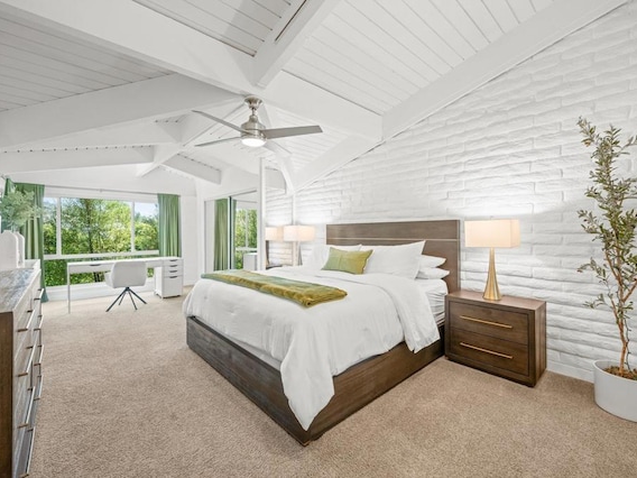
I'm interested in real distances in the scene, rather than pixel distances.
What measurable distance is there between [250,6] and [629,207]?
315 cm

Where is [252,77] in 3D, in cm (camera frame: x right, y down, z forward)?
(-54, -132, 252)

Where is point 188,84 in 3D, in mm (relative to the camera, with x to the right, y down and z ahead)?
(-1136, -1352, 2706)

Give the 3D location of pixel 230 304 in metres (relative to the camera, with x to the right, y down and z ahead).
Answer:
(-0.72, 0.54, 2.52)

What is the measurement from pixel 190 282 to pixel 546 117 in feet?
23.5

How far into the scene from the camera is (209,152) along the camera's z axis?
5.37m

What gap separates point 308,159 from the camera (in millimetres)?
5115

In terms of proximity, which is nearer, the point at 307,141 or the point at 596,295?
the point at 596,295

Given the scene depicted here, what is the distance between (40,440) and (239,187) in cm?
469

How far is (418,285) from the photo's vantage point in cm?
286

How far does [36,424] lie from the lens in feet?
6.63

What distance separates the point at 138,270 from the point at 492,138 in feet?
16.8

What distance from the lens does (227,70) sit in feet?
7.83

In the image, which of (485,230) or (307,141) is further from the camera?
(307,141)

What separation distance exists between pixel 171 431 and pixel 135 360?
4.47 ft

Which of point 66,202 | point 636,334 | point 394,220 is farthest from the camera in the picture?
point 66,202

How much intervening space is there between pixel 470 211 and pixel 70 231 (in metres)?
6.96

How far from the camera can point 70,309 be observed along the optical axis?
4832mm

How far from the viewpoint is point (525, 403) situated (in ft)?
7.23

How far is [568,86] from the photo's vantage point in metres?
2.63

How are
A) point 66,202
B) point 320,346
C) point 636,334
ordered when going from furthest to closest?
point 66,202
point 636,334
point 320,346

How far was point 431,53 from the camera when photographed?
9.59 feet

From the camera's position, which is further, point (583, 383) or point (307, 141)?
point (307, 141)
